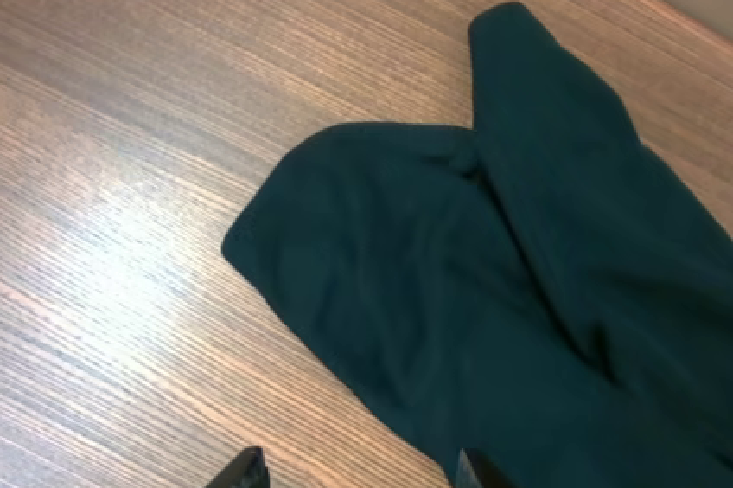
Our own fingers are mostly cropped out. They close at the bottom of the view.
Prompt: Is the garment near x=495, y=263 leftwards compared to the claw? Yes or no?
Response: No.

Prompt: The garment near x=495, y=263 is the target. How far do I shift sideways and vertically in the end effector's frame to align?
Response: 2.9 inches to the right; 2.4 inches down.

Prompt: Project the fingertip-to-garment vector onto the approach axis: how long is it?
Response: 8.6 inches.

